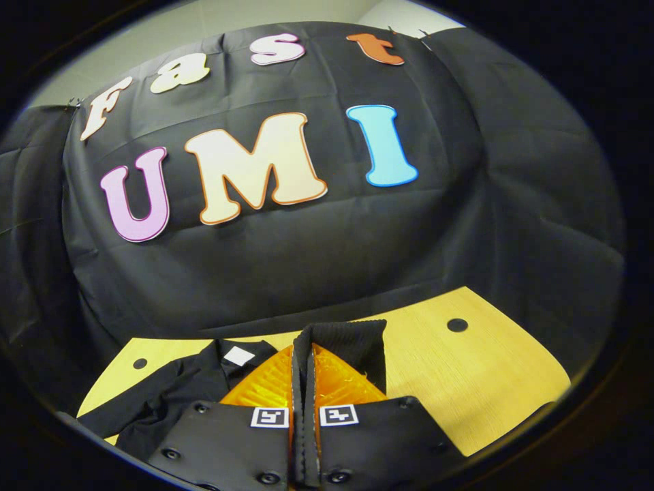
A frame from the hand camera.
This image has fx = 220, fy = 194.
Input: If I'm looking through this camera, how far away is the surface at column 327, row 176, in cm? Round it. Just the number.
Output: 60
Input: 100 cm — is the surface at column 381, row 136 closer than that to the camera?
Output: Yep.
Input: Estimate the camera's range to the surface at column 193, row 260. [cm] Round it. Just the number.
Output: 57
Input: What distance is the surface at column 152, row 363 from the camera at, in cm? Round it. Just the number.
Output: 38
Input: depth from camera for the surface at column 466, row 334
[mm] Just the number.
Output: 398
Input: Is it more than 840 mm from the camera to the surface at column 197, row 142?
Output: Nope.
